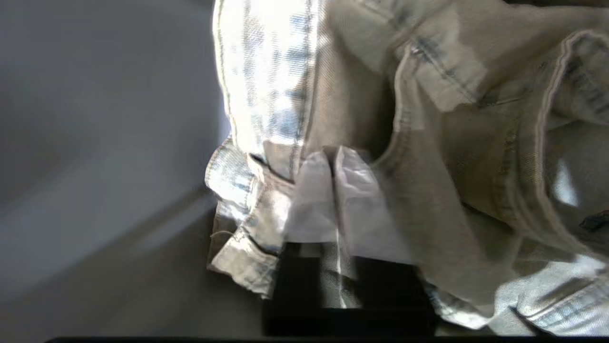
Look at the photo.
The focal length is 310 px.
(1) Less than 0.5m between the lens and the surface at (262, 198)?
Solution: Yes
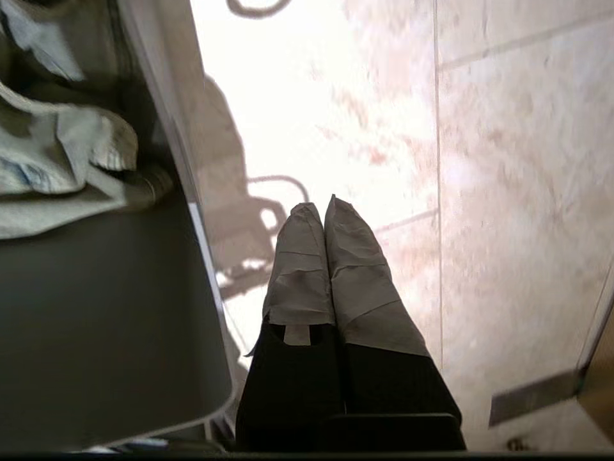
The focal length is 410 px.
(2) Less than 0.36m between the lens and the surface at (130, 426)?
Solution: Yes
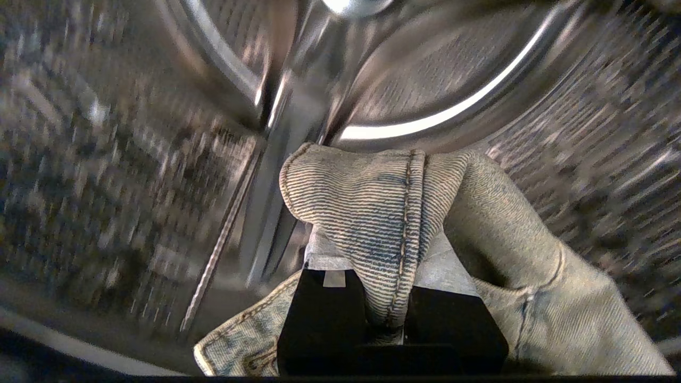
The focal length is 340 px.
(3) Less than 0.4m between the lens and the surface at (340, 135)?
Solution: No
